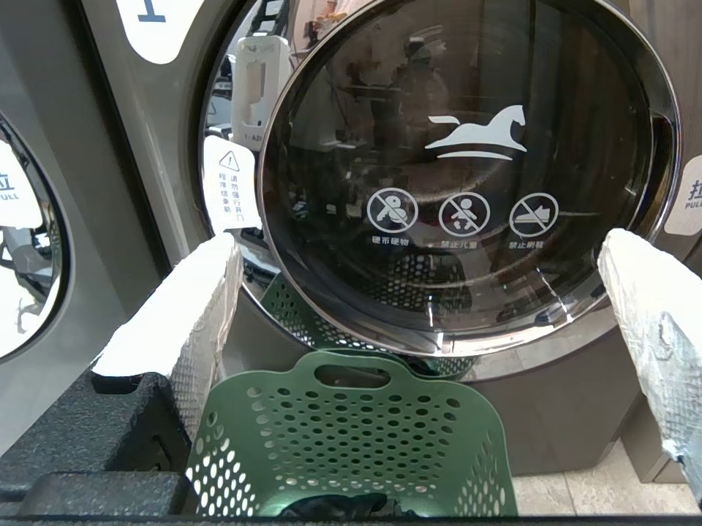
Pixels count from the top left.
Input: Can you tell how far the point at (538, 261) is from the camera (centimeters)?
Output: Close to 52.3 centimeters.
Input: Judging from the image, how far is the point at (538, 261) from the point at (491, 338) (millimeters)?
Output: Estimated: 116 millimeters.
